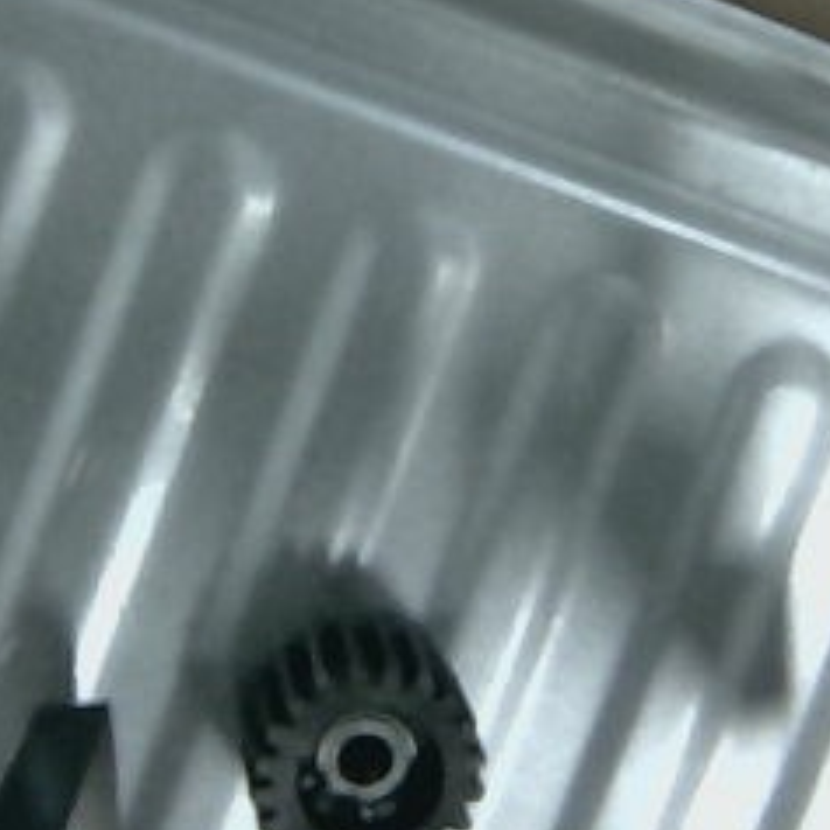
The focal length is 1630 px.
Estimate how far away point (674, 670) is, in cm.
16.1
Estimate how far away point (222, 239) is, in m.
0.152
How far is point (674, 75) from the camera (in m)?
0.154
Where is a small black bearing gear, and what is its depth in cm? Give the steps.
Location: (362, 754)
Edges: (248, 779), (472, 723)
Apparent size = sqrt((472 - 248)^2 + (779 - 723)^2) = 231 px
Actual size: about 2.1 cm
Depth = focal length * actual size / apparent size = 1630 * 2.1 / 231 = 14.8 cm
